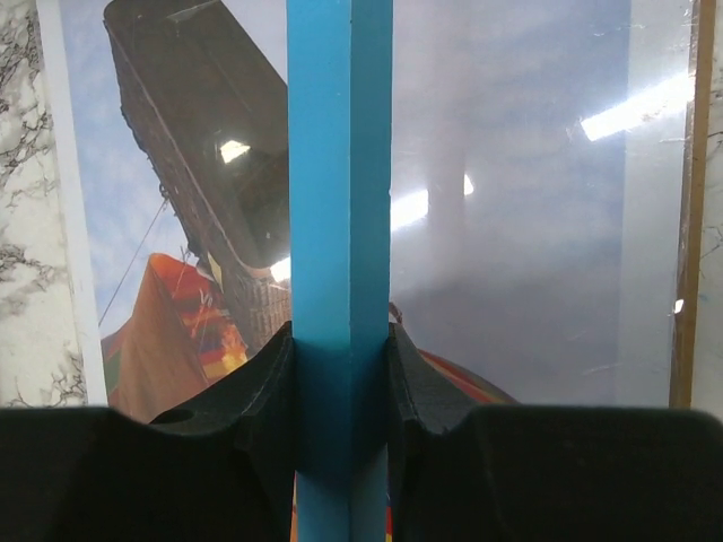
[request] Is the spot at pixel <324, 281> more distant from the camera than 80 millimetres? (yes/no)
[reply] Yes
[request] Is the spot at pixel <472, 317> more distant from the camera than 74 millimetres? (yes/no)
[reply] Yes
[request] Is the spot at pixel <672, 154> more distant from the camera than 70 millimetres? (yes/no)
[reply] Yes
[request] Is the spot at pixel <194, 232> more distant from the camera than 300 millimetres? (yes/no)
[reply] No
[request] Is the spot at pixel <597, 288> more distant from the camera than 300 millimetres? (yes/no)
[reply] No
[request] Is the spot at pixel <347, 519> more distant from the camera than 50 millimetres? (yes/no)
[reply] Yes
